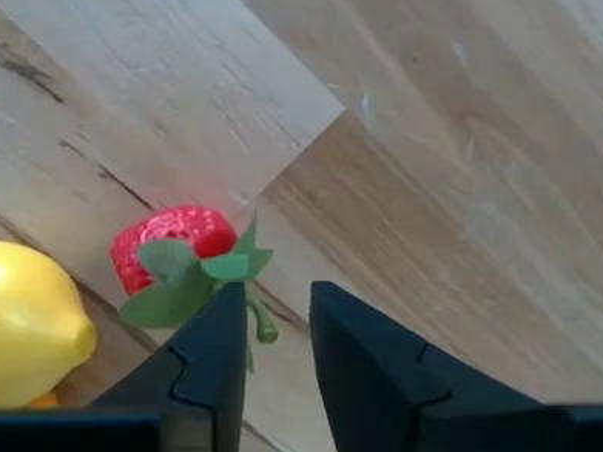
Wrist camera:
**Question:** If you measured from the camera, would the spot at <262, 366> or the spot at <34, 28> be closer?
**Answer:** spot at <34, 28>

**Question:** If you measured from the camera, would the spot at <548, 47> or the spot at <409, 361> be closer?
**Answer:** spot at <409, 361>

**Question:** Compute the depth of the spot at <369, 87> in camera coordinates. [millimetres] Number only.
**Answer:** 127

